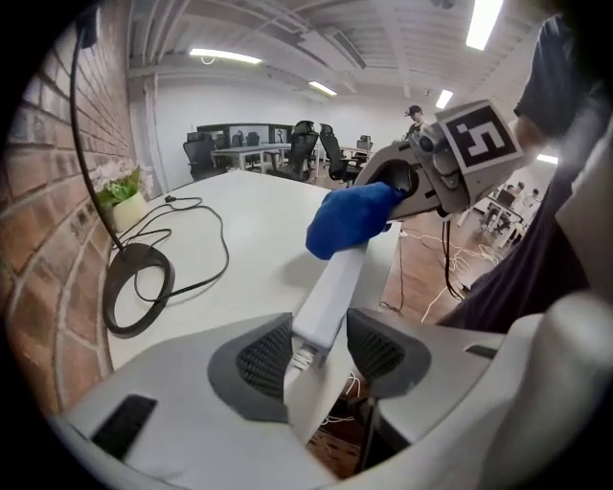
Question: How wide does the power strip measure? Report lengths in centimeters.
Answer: I'd put it at 3.0 centimetres.

